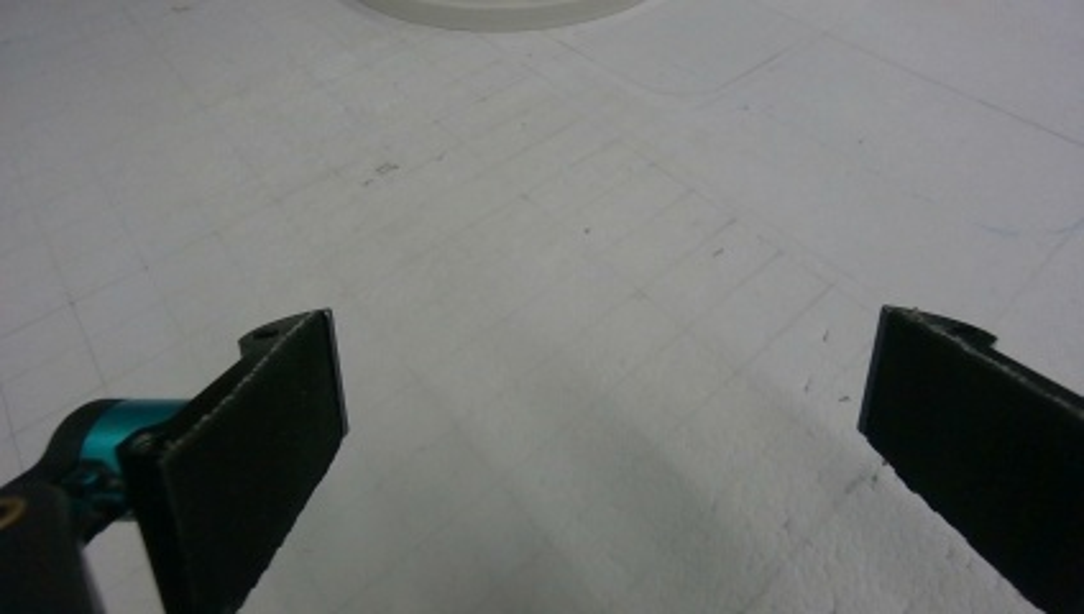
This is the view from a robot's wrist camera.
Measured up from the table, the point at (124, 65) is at 0.00 m.
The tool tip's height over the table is 0.04 m.
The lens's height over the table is 0.14 m.
